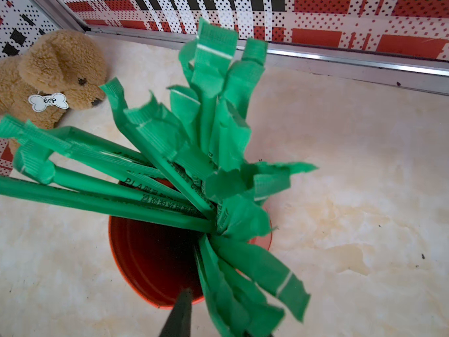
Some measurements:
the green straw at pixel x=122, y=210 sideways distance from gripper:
61 millimeters to the left
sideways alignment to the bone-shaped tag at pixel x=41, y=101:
282 millimeters to the left
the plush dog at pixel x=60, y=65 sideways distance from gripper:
229 millimeters to the left
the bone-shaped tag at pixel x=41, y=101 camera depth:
367 millimeters
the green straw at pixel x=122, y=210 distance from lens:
153 millimeters
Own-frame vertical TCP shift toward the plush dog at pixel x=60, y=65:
up
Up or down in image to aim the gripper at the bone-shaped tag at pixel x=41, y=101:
up
